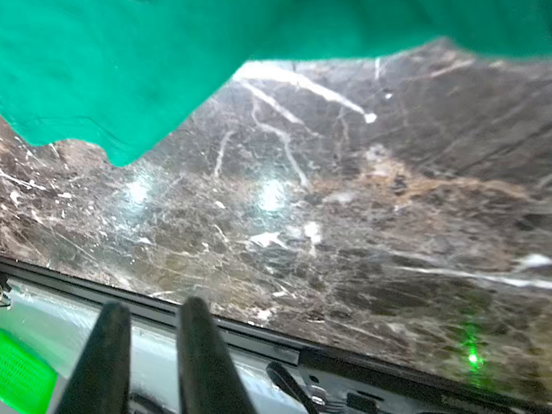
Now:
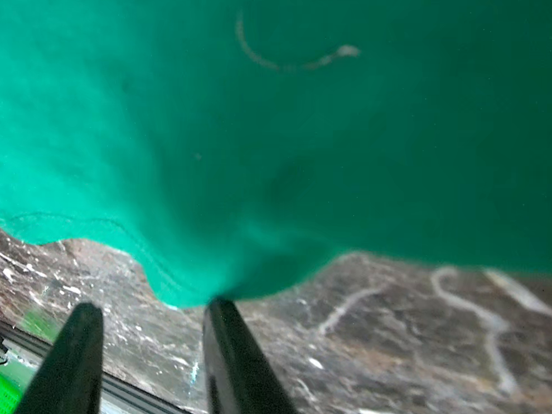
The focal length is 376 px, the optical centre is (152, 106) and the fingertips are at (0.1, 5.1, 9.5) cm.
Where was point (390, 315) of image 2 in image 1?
[243, 147]
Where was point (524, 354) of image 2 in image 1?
[302, 154]
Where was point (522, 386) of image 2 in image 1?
[309, 179]
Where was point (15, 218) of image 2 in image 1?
[24, 122]
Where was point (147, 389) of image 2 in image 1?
[126, 287]
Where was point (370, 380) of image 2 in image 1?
[248, 206]
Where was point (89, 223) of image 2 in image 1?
[72, 120]
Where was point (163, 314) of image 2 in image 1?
[128, 194]
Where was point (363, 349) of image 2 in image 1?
[238, 181]
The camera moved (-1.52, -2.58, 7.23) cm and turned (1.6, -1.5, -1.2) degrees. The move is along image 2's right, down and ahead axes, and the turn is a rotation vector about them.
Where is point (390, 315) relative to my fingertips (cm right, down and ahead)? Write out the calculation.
Same point in image 1: (243, 147)
Lens distortion: small
Without the rotation = (243, 147) rotated by (-1.6, 1.5, 1.2) degrees = (253, 160)
Parallax in y = 160 - 315 = -155 px
Pixels from centre = 160 - 106 = 54 px
Depth = (focal length * move down - pixels from centre * move ahead) / parallax = (376 * (-2.58) - 54 * 7.23) / (-155) = (-970.08 - 390.42) / (-155) = -1360.5 / (-155) = 8.8 cm
Right of the camera ~ 5.6 cm
Down from the camera ~ 4.6 cm
From the fingertips = (right, down, depth) - fingertips = (5.6, 4.6, 8.8) - (0.1, 5.1, 9.5) = (5.5, -0.5, -0.7) cm
Would closing now pinch that exact spot? no
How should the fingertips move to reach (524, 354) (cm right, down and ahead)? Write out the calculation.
Same point in image 1: (302, 154)
Lens distortion: small
Without the rotation = (302, 154) rotated by (-1.6, 1.5, 1.2) degrees = (313, 169)
Parallax in x = 313 - 524 = -211 px
Pixels from centre = 313 - 152 = 161 px
Depth = (focal length * move right - pixels from centre * move ahead) / parallax = (376 * (-1.52) - 161 * 7.23) / (-211) = (-571.52 - 1164.03) / (-211) = -1735.55 / (-211) = 8.2 cm
Right of the camera ~ 8.2 cm
Down from the camera ~ 5.1 cm
From the fingertips = (right, down, depth) - fingertips = (8.2, 5.1, 8.2) - (0.1, 5.1, 9.5) = (8.1, 0.0, -1.3) cm
Would closing now pinch that exact spot? no
